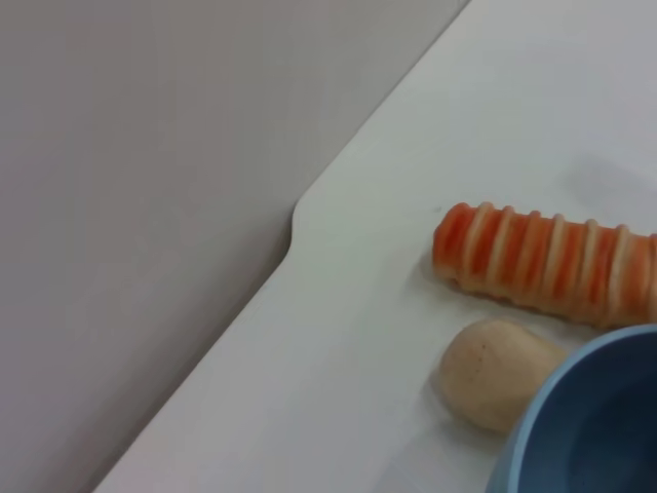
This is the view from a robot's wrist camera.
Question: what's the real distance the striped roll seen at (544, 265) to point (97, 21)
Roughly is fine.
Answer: Roughly 263mm

